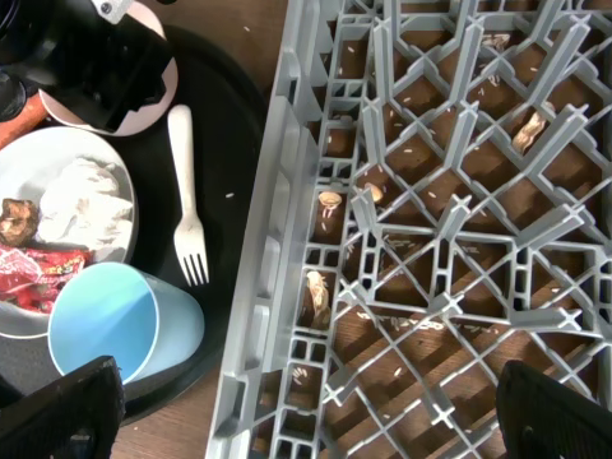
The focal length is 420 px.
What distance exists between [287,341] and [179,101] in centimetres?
23.7

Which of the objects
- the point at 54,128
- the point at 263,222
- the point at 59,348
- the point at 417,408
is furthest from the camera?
the point at 54,128

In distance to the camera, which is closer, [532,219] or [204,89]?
[532,219]

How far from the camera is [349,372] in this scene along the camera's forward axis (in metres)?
0.26

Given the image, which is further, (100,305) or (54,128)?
(54,128)

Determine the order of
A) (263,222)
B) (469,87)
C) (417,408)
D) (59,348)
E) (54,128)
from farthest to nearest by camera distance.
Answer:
(54,128) → (469,87) → (417,408) → (59,348) → (263,222)

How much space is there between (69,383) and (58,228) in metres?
0.33

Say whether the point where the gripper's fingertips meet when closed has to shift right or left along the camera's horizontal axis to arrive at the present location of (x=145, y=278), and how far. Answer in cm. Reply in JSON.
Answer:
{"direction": "left", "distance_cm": 9.9}

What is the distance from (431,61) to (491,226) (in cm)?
13.1

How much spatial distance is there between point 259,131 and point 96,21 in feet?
0.47

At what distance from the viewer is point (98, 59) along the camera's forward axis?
24.1cm

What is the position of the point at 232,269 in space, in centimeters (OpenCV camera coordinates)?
(-5.8, 3.2, 32.8)

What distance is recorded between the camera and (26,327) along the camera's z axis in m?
0.35

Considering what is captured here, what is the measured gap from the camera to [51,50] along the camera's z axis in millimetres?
215

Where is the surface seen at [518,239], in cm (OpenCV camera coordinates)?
(14.0, 0.6, 27.3)

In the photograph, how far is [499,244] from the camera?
0.29 meters

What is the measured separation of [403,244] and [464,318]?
6.4 cm

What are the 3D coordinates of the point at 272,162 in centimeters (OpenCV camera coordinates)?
(-1.9, -3.8, 23.7)

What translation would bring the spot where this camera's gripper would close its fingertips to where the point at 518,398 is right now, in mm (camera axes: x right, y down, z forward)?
(45, 0, -10)

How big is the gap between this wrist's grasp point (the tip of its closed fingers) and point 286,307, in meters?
0.19

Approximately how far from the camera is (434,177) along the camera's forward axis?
30.2 cm

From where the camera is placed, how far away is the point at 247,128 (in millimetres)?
353

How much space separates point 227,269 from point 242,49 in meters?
0.20

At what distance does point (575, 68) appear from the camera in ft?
0.98

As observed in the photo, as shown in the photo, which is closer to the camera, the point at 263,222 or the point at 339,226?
the point at 263,222

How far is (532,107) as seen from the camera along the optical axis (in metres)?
0.30

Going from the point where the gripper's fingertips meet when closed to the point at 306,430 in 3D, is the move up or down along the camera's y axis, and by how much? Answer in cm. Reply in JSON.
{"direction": "down", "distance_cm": 10.4}
